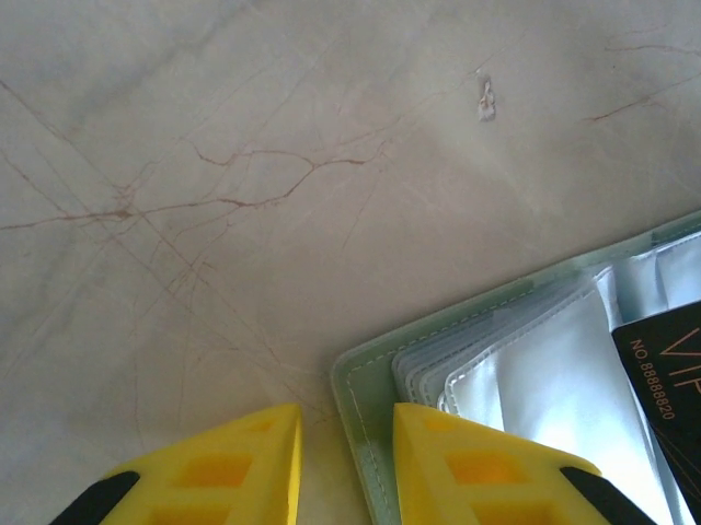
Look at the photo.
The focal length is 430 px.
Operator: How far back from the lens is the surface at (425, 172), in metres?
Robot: Somewhere near 0.104 metres.
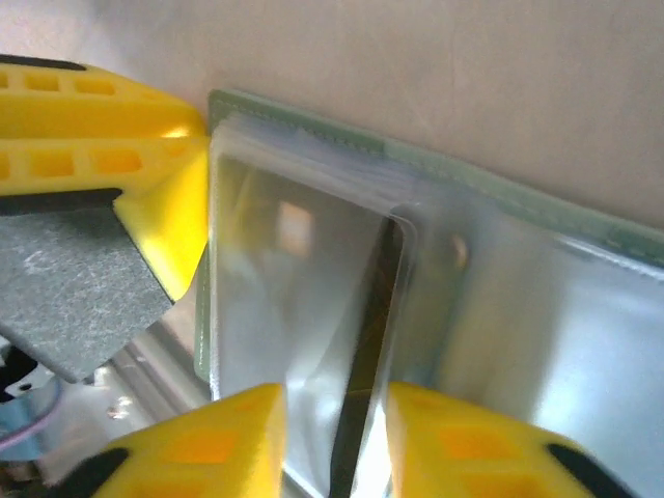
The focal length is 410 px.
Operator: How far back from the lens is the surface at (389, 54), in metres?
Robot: Somewhere near 0.080 metres.
